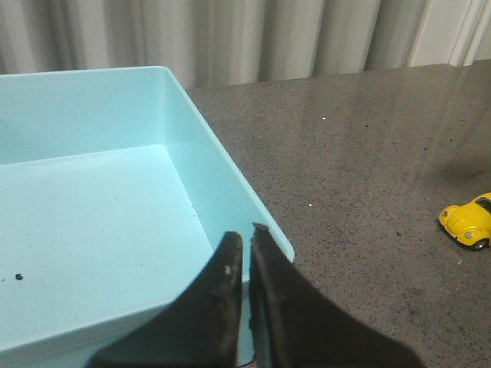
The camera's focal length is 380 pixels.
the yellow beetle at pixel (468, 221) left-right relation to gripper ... right
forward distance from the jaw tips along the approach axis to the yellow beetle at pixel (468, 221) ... 231 mm
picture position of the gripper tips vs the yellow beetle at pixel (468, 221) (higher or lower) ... lower
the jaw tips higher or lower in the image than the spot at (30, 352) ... higher
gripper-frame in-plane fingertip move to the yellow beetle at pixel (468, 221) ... right 221 mm / down 108 mm
